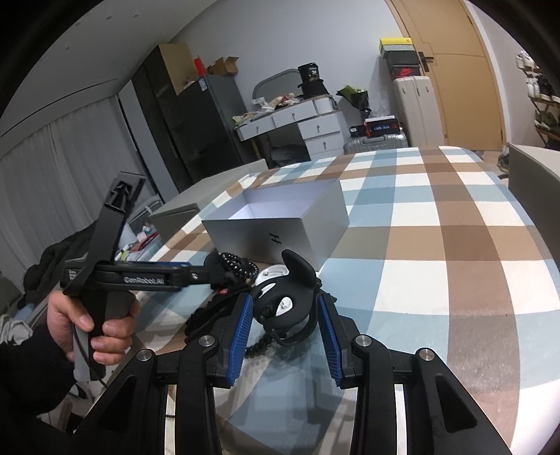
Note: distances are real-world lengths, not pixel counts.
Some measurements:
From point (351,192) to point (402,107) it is 149.4 centimetres.
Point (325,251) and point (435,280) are 12.0 centimetres apart.
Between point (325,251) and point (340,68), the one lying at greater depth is point (340,68).
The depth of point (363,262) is 21.1 centimetres.
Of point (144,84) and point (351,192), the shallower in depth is point (351,192).
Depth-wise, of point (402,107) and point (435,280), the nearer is point (435,280).
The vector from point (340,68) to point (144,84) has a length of 246.9 centimetres.
